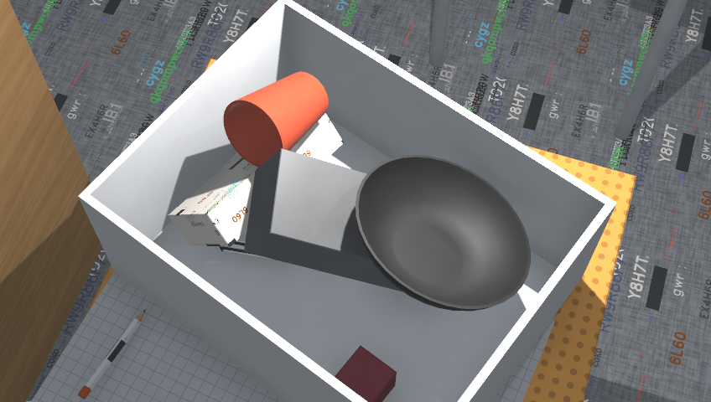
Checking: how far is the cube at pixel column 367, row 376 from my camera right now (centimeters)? Seen from the camera, the cube at pixel column 367, row 376 lies at a depth of 102.3 centimeters.
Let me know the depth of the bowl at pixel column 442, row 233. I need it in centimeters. The distance from the camera to the bowl at pixel column 442, row 233 is 104.6 centimeters.
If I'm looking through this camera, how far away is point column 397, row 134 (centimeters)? Along the camera's viewing axis, point column 397, row 134 is 113.8 centimeters out.
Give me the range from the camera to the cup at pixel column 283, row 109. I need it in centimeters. The cup at pixel column 283, row 109 lies at roughly 102.6 centimeters from the camera.
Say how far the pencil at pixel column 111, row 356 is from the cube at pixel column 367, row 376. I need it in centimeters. Between the pencil at pixel column 111, row 356 and the cube at pixel column 367, row 376, the distance is 26.6 centimeters.
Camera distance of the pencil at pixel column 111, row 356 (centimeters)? The pencil at pixel column 111, row 356 appears at a camera distance of 107.3 centimeters.
